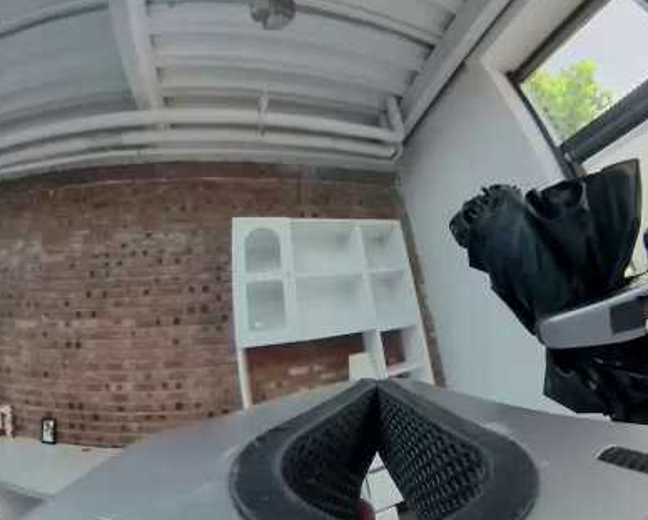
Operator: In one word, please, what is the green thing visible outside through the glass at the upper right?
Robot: Tree
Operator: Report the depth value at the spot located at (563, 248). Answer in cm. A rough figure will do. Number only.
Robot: 13
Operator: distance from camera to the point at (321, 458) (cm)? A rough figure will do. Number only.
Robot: 7
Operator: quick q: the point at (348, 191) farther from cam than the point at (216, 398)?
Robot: Yes.
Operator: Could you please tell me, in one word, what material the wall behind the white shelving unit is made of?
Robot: Brick
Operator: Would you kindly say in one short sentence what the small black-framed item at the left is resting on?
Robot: The small black-framed item is on a white surface.
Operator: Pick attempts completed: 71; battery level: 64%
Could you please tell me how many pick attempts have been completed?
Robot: 71 pick attempts
